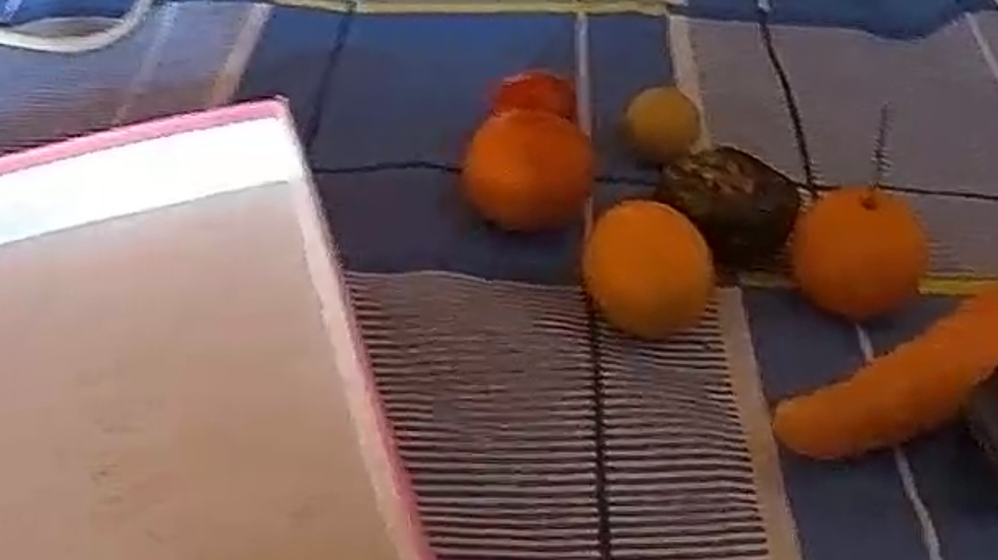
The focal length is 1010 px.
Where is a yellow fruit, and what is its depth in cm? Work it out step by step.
Position in the image: (646, 263)
Edges: (647, 200), (647, 337)
Span in the image = 337 - 200 = 137 px
Actual span: about 3.8 cm
Depth = focal length * actual span / span in the image = 1010 * 3.8 / 137 = 28.0 cm
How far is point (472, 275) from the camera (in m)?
0.289
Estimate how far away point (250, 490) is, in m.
0.227
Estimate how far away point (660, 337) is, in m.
0.274
